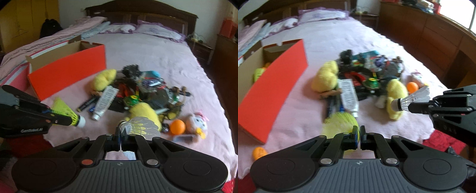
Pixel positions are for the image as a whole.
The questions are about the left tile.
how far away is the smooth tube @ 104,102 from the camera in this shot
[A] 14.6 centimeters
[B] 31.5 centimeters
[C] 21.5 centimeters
B
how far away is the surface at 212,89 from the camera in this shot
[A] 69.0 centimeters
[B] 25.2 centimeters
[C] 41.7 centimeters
C
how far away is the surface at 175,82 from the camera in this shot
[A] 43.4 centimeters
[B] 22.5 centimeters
A
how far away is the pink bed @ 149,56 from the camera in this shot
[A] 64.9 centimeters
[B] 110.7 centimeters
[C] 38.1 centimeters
A
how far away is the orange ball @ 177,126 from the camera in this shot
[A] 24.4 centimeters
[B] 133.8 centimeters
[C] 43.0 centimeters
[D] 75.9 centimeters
A
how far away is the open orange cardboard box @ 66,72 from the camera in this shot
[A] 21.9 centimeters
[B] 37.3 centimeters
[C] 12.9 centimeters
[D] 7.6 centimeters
B
